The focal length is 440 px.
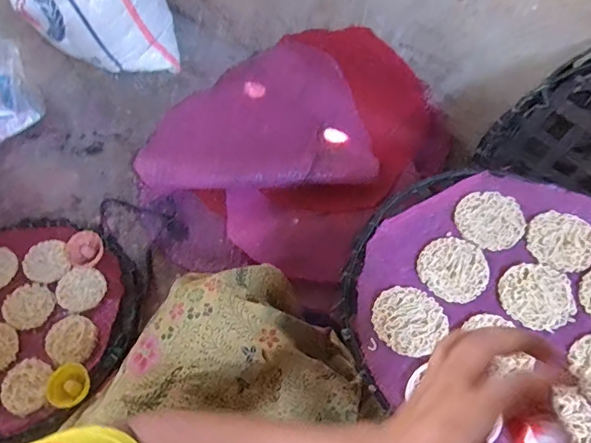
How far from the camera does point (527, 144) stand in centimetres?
65.6

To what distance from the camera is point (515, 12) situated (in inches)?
25.78

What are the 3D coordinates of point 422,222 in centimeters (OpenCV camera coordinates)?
(14.8, 0.3, 54.2)

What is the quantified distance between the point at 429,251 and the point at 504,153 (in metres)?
0.247

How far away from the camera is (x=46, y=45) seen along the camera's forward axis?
101.8cm

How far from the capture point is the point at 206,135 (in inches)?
33.84

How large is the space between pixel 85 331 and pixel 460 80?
713 mm

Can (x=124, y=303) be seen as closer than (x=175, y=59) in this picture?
Yes

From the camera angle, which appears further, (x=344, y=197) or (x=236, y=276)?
(x=344, y=197)

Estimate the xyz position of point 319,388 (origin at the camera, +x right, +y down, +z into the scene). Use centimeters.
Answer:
(2.6, 18.9, 48.9)

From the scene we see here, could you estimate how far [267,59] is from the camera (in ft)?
3.180

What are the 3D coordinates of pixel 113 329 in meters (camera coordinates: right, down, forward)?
(-0.285, 0.169, 0.662)

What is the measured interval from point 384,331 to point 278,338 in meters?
0.113

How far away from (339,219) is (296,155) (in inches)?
5.72

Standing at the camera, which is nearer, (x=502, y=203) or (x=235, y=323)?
(x=235, y=323)

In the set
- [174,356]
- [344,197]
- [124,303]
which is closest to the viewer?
[174,356]

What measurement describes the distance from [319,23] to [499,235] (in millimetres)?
512

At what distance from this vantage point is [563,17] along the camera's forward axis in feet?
2.037

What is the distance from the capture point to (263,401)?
451 mm

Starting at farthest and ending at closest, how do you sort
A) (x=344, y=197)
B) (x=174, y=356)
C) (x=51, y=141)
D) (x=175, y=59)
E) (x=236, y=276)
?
(x=175, y=59)
(x=51, y=141)
(x=344, y=197)
(x=236, y=276)
(x=174, y=356)

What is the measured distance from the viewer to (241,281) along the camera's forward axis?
53.7cm

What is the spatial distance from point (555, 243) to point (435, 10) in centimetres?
39.3

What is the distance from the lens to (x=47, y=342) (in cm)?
64.1
